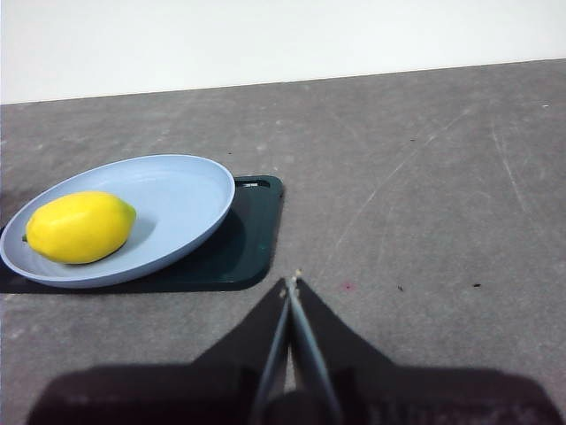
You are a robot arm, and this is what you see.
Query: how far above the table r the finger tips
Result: 12.0 centimeters
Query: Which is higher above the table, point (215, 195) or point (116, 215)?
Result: point (116, 215)
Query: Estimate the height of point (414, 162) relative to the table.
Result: 0.0 centimeters
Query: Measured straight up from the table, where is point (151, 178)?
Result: 1.7 centimeters
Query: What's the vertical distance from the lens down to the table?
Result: 21.3 centimeters
